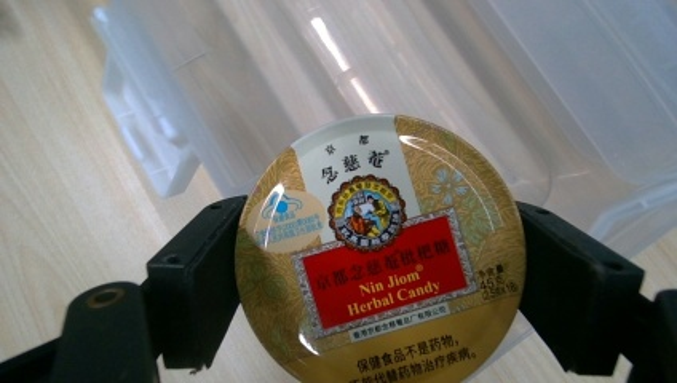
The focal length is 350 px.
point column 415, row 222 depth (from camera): 78 millimetres
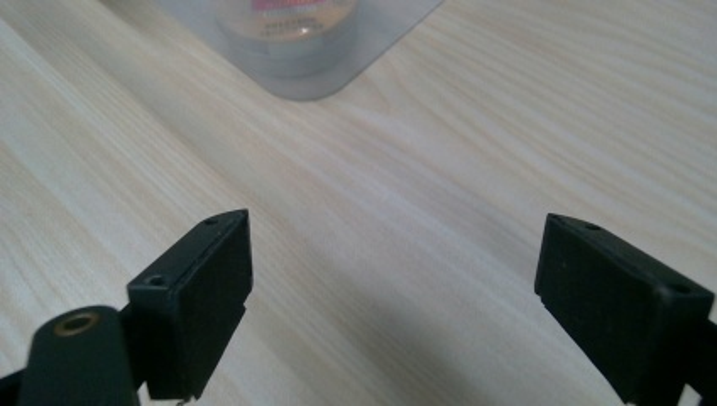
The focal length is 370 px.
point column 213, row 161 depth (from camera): 169 millimetres
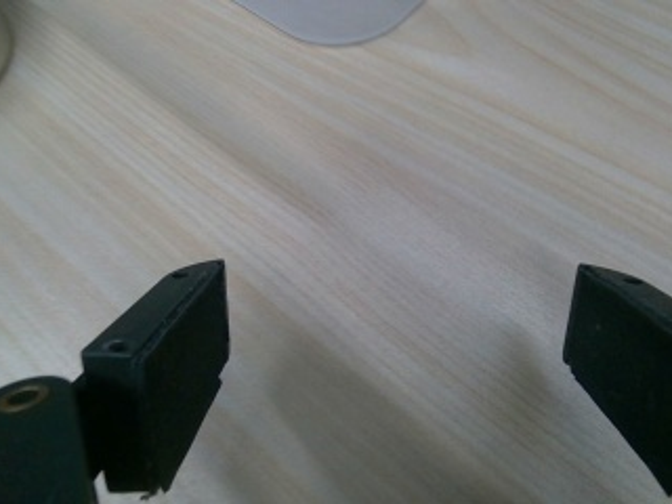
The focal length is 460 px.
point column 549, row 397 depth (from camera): 108 millimetres
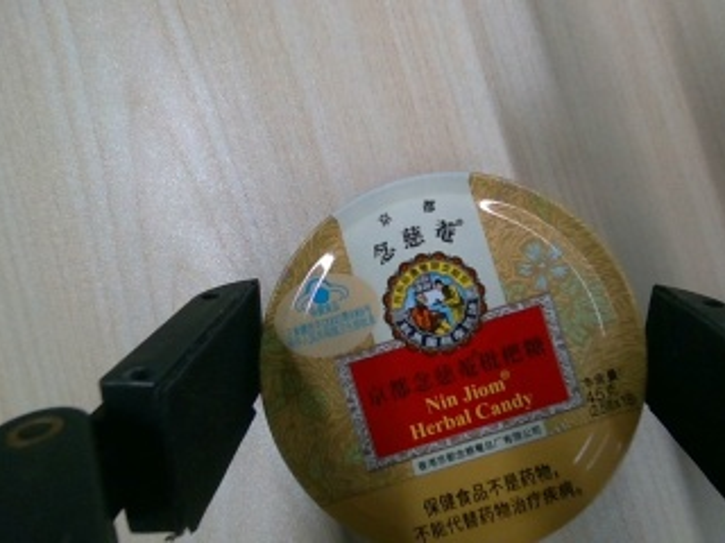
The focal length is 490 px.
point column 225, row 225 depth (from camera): 116 millimetres
